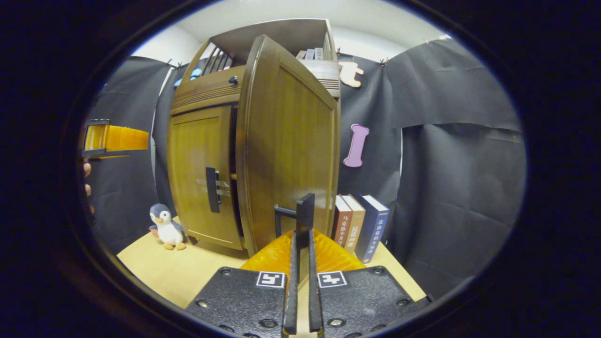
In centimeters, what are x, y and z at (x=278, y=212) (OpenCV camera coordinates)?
(-2.4, 4.7, 15.1)

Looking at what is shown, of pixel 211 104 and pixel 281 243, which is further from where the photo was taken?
pixel 211 104

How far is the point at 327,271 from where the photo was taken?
0.07 m

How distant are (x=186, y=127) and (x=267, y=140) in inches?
16.39

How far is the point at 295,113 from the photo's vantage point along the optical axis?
17.6cm

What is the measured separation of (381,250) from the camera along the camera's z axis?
1.745ft

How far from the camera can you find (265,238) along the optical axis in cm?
14.2

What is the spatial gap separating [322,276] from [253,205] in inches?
3.56

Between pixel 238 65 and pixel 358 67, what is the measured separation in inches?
35.48

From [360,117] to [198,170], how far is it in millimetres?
1016

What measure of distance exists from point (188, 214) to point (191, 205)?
56 millimetres

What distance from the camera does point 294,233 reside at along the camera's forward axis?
0.408 ft

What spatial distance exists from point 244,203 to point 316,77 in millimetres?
377

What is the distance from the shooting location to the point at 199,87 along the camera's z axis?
329 millimetres

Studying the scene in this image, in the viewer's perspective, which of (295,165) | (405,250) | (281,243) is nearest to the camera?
(281,243)

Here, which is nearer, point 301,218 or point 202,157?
point 301,218

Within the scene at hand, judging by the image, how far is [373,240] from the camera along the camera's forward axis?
441 mm

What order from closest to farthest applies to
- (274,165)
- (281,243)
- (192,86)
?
(281,243), (274,165), (192,86)

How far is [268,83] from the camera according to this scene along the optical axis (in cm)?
12.3

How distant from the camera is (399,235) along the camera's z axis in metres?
0.86

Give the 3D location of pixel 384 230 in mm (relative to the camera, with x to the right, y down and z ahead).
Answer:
(693, 547, 1039)

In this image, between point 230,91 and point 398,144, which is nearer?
point 230,91

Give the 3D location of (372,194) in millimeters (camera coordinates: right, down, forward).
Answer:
(542, 190, 1064)
